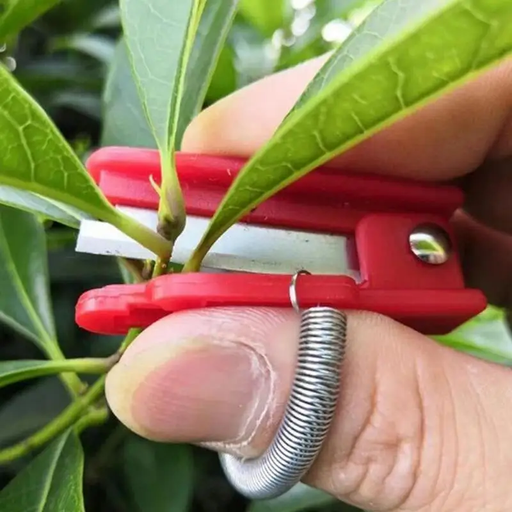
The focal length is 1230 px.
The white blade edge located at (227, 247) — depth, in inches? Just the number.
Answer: 7.2
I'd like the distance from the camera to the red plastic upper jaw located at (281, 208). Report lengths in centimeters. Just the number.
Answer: 18.4
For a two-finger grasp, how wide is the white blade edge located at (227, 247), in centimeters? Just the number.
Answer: 0.7
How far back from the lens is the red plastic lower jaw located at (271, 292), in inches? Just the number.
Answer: 6.6
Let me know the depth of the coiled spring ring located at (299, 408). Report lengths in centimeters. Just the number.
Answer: 16.5
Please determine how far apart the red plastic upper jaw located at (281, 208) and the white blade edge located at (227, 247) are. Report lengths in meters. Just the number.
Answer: 0.010
